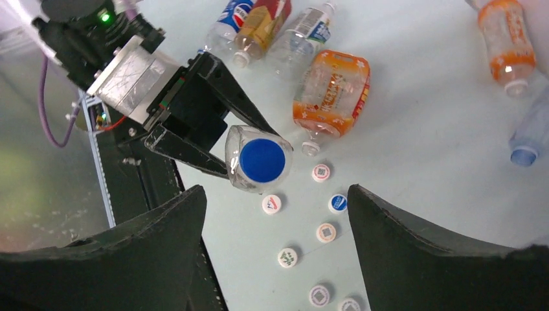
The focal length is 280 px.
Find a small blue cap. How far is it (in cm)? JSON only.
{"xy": [523, 157], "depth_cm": 44.1}
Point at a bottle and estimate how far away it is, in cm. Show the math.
Location: (330, 97)
Opposite edges: (307, 155), (348, 54)
Size in pixels = √((348 - 307)² + (155 - 54)²) = 109 px
Actual size ≈ 18.6 cm
Distance = focal length × actual size / size in pixels = 280 × 18.6 / 109 = 47.8 cm
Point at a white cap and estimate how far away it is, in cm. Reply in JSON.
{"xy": [326, 229], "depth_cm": 43.3}
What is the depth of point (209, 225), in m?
0.46
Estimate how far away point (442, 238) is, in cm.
7.5
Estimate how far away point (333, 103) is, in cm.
48.5
